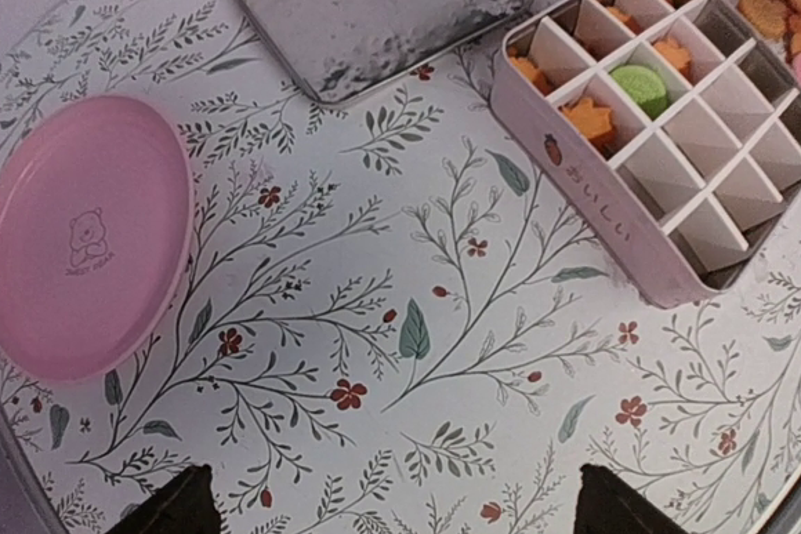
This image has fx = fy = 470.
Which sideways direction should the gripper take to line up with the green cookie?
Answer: Right
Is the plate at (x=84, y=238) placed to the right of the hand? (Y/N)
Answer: N
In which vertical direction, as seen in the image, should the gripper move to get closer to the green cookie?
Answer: Up
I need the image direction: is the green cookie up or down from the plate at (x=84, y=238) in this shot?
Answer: Up
